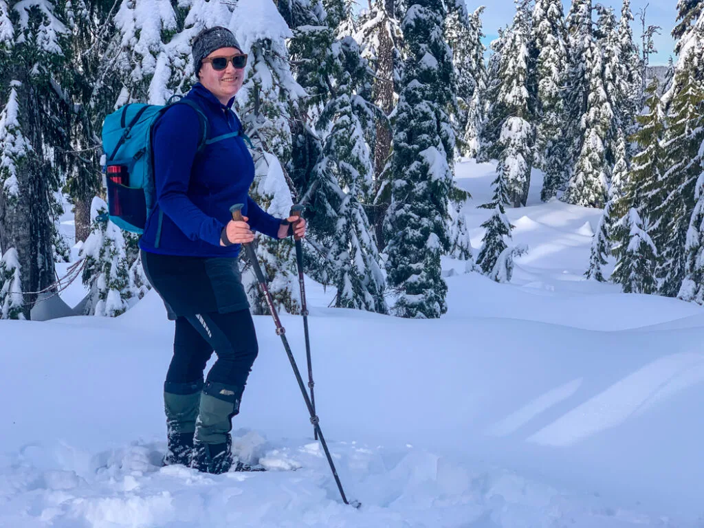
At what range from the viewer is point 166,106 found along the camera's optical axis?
323 centimetres

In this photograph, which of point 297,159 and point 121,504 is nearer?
point 121,504

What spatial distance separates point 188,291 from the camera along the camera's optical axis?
3225 millimetres

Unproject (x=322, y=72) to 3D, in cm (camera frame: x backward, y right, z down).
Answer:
(-946, -44, -290)

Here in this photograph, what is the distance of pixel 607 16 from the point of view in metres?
38.1

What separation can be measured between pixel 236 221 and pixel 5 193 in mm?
6196

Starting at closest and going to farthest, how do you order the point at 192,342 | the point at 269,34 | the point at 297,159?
the point at 192,342 → the point at 269,34 → the point at 297,159

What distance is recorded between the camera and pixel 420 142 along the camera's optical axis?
48.0ft

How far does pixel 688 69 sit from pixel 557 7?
17.9 m

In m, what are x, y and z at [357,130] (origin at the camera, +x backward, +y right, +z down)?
(-10.67, 0.09, -2.27)

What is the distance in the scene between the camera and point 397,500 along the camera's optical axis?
316cm

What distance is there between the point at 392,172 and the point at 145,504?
1289 cm

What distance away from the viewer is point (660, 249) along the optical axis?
21.2 m

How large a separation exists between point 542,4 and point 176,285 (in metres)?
37.9

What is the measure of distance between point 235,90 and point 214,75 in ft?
0.45

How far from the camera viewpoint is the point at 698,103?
63.3 ft

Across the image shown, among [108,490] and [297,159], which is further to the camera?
[297,159]

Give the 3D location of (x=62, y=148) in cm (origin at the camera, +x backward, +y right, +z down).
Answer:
(-888, -412, -165)

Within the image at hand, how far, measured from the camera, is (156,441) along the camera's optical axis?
3.88 meters

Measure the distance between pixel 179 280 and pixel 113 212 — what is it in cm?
51

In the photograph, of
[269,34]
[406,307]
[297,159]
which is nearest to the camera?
[269,34]

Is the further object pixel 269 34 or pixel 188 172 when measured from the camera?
pixel 269 34

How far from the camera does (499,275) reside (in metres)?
22.4
